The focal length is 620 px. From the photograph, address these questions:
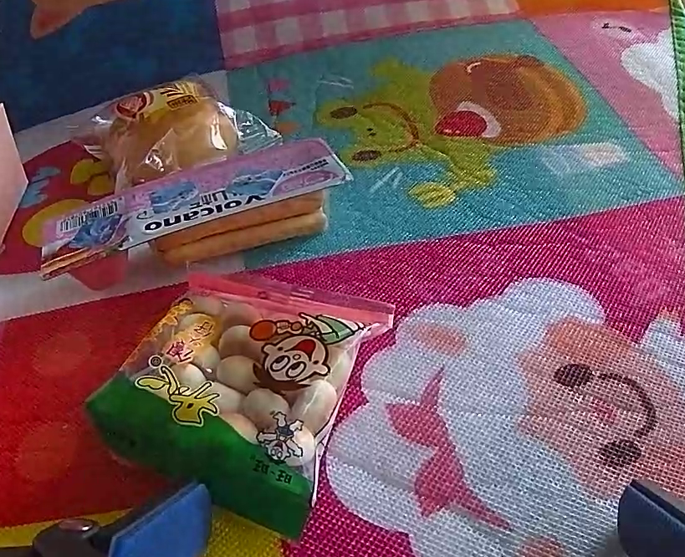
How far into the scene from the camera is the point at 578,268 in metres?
0.22

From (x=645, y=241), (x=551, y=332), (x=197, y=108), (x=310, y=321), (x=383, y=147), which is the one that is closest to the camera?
(x=310, y=321)

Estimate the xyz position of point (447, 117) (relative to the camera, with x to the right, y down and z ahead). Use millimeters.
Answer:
(53, -84, 314)

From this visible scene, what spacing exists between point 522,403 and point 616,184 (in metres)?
0.14

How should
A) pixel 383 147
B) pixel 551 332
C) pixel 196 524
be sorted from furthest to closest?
pixel 383 147
pixel 551 332
pixel 196 524

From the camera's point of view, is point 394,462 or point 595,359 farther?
point 595,359

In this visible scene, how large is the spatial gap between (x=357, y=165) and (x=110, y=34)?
8.19 inches

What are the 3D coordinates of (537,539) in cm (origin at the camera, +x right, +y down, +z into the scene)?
(4.7, 6.3, 13.7)

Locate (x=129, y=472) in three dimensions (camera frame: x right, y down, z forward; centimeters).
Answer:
(-6.2, 5.3, 16.4)

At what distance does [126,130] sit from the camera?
27.8 centimetres

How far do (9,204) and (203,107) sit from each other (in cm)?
11.5

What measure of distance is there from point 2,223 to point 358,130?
7.31 inches

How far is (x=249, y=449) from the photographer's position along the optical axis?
0.470 ft

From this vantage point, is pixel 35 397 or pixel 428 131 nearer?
pixel 35 397

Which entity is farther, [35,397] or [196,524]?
[35,397]

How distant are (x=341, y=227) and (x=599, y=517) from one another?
152mm

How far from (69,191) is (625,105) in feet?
0.97

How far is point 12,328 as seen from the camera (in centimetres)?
22.0

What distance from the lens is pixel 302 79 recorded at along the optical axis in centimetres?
35.6

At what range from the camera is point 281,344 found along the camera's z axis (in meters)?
0.16

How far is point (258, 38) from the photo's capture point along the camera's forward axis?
14.69 inches

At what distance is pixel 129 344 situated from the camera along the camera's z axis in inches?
8.13

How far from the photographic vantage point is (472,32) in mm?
369
